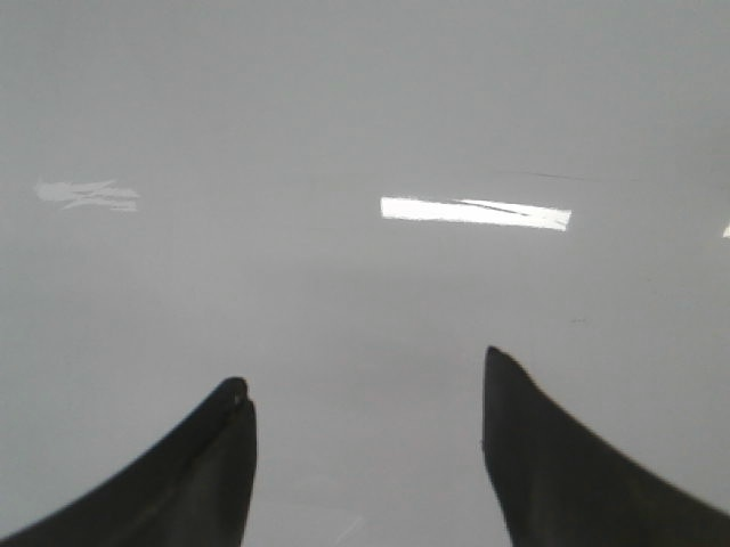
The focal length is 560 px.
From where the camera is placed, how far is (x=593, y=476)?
7.5cm

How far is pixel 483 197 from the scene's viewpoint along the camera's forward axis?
1.281 ft

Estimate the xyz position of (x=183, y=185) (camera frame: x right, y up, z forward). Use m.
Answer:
(-0.132, 0.056, 0.416)

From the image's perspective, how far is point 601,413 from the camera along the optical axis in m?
0.383

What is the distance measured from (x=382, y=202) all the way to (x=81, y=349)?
0.254m

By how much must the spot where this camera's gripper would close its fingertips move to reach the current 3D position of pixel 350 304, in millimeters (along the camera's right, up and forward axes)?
(-11, 0, 288)

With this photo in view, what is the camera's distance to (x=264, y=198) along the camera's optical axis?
0.410 m

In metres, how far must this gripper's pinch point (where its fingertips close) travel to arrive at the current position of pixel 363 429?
0.302

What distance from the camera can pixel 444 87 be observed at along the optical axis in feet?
1.284

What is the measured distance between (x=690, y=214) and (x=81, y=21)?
0.452 m

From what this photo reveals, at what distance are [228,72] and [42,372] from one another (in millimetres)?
268

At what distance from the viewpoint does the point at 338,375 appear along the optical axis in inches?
16.02

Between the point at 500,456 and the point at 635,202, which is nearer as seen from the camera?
the point at 500,456

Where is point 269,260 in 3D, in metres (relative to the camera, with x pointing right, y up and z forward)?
(-0.067, 0.000, 0.412)

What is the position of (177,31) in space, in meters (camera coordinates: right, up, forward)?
(-0.134, 0.167, 0.412)

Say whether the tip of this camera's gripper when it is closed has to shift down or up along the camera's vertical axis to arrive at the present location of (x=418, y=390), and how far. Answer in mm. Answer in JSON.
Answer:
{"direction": "down", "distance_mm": 60}

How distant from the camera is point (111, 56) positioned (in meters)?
0.419

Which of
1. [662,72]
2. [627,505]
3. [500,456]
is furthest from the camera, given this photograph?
[662,72]

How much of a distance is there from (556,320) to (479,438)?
9.7 centimetres

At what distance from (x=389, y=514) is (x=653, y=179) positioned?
0.294 metres

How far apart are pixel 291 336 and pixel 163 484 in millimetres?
338

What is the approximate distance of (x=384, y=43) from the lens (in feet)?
1.296

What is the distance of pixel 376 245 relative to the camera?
40.0 centimetres

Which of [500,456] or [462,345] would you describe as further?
[462,345]

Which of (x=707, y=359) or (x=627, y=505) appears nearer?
(x=627, y=505)

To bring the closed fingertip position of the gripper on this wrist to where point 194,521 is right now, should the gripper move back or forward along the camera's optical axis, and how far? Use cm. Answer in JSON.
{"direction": "back", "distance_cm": 3.6}

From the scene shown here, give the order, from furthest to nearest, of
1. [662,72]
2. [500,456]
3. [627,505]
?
1. [662,72]
2. [500,456]
3. [627,505]
